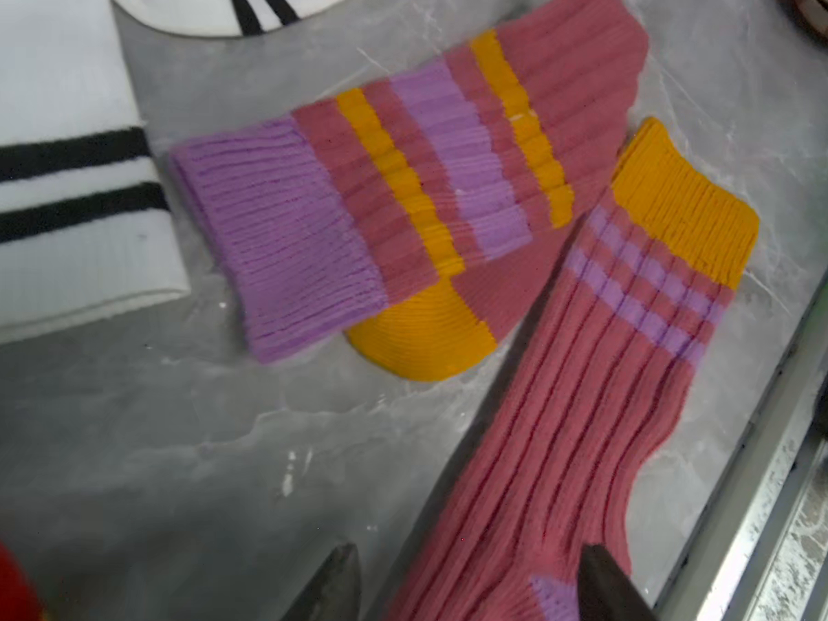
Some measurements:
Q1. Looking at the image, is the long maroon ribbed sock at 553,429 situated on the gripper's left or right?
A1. Right.

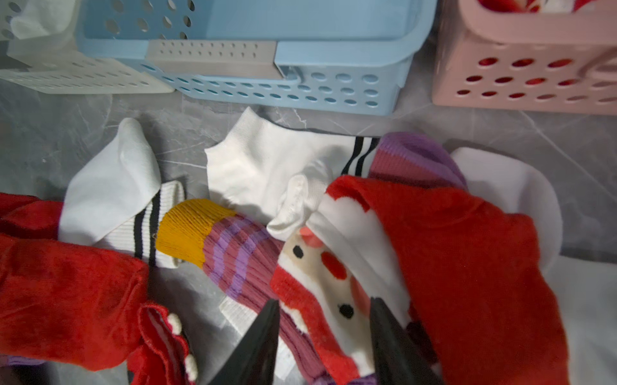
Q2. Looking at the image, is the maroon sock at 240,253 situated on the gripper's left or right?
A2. Left.

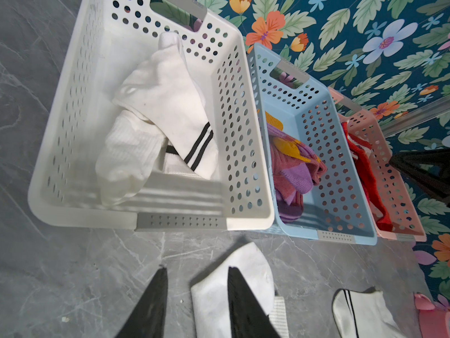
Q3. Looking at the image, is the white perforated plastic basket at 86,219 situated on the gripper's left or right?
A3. Left.

